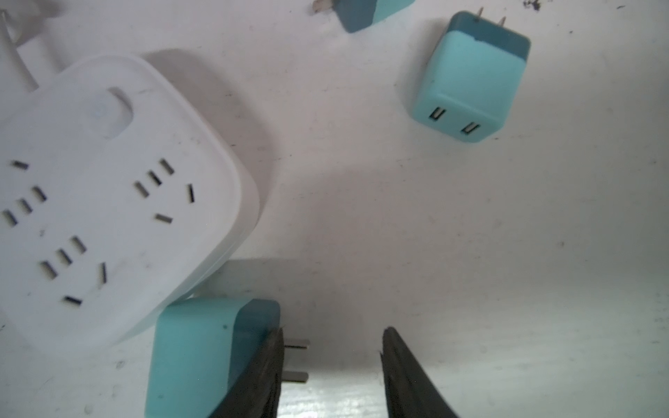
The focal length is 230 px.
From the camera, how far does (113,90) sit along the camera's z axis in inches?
3.83

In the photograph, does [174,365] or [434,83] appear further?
[434,83]

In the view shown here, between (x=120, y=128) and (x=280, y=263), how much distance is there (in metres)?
0.09

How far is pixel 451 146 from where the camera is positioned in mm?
131

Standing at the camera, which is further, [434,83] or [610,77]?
[610,77]

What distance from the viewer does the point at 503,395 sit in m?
0.12

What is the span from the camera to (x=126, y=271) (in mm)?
89

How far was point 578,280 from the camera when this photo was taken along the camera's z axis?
12.5 centimetres

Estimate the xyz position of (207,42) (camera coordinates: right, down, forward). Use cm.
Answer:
(-7.1, -8.6, 13.2)

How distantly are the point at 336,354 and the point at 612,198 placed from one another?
0.17 meters

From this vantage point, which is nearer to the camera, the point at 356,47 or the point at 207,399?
the point at 207,399

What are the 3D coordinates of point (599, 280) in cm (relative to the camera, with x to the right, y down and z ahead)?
(14.3, 3.8, 12.6)

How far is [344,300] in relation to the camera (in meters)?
0.12

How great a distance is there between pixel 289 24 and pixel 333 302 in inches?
5.79

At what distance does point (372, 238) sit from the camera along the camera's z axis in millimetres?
124

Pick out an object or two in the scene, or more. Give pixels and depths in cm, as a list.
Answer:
- white socket block [109, 202]: 9.1 cm
- plug [195, 347]: 8.2 cm

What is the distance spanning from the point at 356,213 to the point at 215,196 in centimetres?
6.8

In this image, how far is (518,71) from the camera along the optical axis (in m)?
0.11
